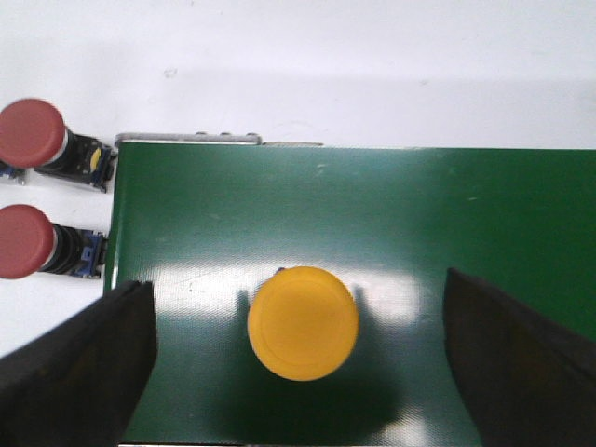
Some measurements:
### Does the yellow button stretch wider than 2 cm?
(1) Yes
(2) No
1

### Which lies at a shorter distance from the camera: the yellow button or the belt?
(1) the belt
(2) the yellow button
2

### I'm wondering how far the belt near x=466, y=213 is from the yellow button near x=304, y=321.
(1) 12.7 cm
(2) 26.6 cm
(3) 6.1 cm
1

